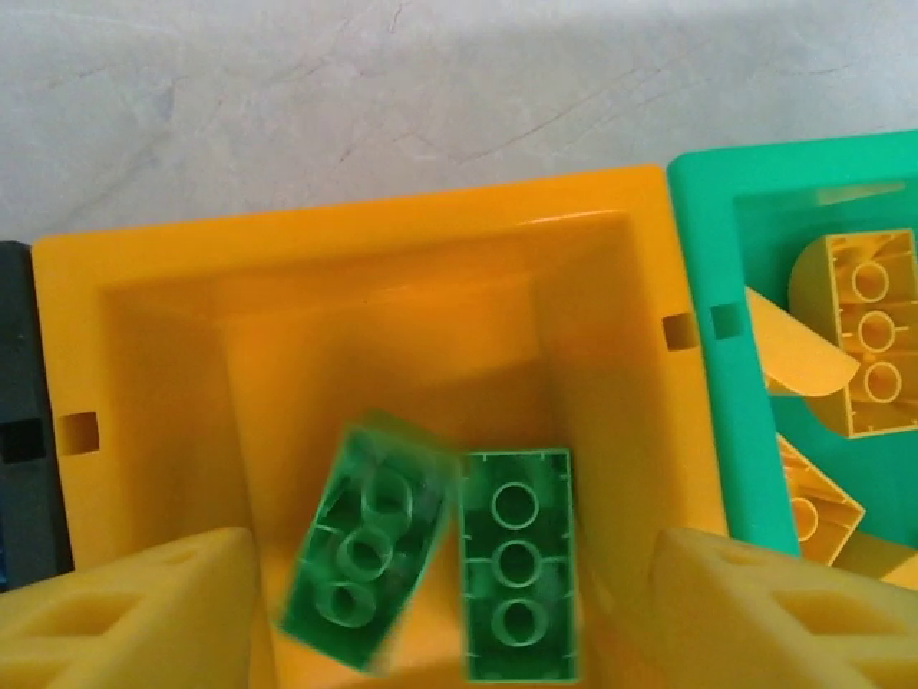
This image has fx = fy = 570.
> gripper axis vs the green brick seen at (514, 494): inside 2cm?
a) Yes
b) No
b
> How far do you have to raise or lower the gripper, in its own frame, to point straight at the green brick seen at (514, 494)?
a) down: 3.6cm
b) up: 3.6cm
a
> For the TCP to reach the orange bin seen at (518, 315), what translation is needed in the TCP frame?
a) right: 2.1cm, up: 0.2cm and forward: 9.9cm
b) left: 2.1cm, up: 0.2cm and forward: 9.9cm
a
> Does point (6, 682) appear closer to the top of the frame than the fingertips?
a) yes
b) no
b
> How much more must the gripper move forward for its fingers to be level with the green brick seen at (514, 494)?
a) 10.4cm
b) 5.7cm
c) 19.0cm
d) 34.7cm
b
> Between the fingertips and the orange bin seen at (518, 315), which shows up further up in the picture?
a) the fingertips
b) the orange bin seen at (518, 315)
b
